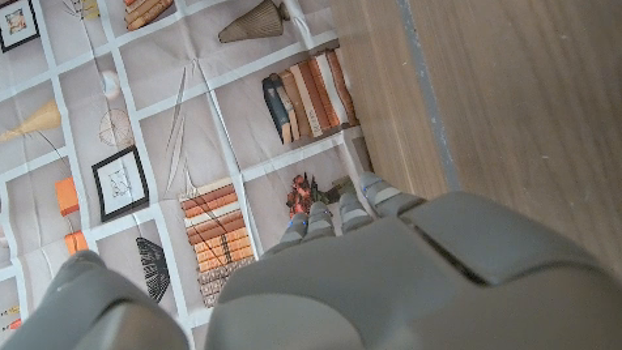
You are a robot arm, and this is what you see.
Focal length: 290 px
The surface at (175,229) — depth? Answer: It's roughly 49.4 cm from the lens.
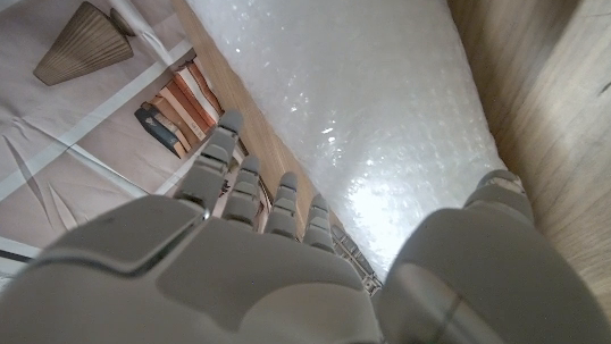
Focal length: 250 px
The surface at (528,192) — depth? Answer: It's roughly 20.0 cm from the lens.
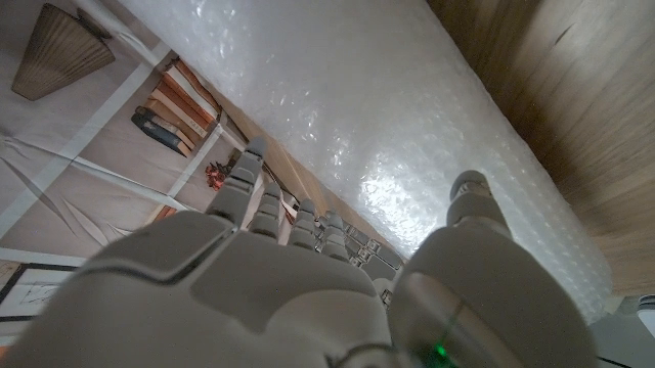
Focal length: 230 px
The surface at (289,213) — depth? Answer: It's roughly 92.6 cm from the lens.
